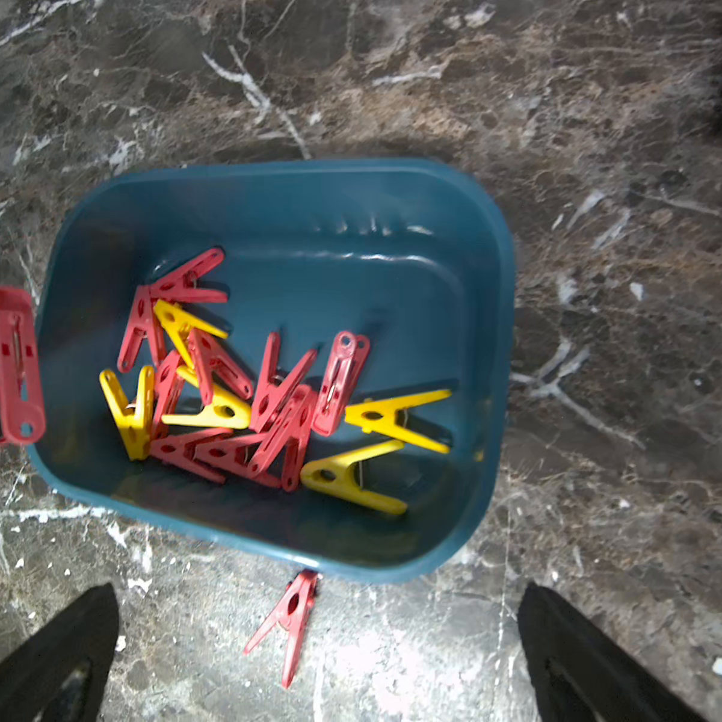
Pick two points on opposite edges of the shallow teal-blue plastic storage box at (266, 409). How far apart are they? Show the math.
Physical span ≈ 16.4 cm
Edges: (253, 551), (290, 162)
Span in the image = √((290 - 253)² + (551 - 162)²) = 391 px
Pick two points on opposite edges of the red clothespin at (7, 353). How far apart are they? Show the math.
Physical span ≈ 5.4 cm
Edges: (0, 286), (18, 444)
Span in the image = √((18 - 0)² + (444 - 286)²) = 159 px
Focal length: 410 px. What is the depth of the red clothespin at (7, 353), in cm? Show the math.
Depth = focal length × physical span / span in the image = 410 × 5.4 / 159 = 13.9 cm
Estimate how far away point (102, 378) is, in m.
0.252
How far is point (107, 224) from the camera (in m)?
0.242
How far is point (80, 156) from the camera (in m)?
0.333
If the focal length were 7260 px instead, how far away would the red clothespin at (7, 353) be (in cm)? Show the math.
Depth = focal length × physical span / span in the image = 7260 × 5.4 / 159 = 246.6 cm
